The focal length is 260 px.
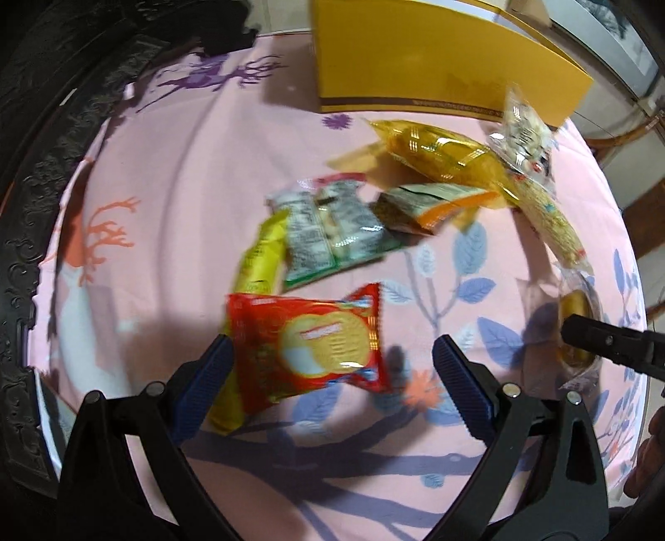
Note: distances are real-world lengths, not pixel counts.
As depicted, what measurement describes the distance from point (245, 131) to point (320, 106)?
78 millimetres

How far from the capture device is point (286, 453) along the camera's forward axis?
123mm

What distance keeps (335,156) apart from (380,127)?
0.051m

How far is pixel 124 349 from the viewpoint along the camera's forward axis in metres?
0.124

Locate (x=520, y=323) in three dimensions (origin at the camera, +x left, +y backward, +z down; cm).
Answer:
(-13.7, -14.5, 4.2)

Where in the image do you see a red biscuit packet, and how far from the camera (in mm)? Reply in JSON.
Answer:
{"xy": [307, 345], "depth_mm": 119}

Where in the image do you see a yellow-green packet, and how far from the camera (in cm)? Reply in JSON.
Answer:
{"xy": [259, 258], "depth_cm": 14.1}

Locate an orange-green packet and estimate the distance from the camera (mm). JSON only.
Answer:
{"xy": [432, 204], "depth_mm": 120}

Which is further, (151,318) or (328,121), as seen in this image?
(328,121)

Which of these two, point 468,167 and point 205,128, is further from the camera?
point 205,128

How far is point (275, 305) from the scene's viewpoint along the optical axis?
126 mm

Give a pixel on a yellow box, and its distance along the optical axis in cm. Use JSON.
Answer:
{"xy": [437, 59], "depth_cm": 15.2}

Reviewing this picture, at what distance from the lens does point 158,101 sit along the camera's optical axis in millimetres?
250

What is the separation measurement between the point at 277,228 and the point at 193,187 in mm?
102

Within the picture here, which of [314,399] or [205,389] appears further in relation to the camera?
[314,399]

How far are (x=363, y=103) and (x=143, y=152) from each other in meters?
0.246

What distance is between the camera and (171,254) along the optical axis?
0.165 meters

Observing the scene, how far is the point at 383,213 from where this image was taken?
16.4 cm

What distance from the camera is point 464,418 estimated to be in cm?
7.4

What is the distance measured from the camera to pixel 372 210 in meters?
0.169

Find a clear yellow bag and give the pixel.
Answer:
(437, 154)

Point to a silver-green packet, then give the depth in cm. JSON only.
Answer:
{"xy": [333, 232], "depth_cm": 15.1}

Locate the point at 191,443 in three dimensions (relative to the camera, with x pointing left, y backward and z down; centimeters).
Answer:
(9.4, -12.1, 12.0)
